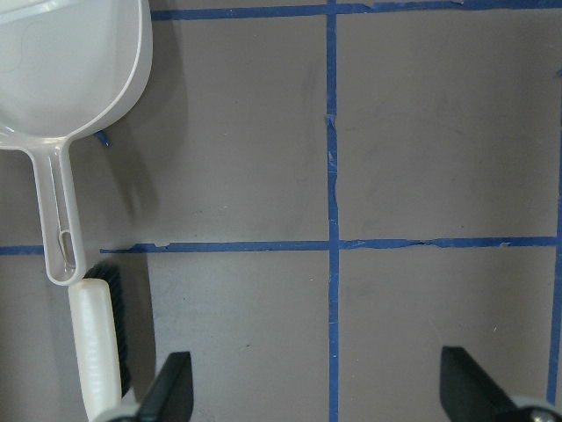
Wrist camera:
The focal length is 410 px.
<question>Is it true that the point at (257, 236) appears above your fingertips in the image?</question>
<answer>Yes.</answer>
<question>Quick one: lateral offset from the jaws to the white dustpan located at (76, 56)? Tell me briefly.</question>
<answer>It's 22.3 centimeters left.</answer>
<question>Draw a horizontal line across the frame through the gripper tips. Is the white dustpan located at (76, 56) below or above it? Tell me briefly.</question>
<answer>In the frame, the white dustpan located at (76, 56) is above the gripper tips.</answer>
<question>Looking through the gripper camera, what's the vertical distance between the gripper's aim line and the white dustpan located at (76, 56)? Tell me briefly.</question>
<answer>Offset is 18.6 centimeters up.</answer>
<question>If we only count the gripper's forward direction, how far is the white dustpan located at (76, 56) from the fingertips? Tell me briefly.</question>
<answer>Roughly 27.7 centimeters ahead of the tips.</answer>
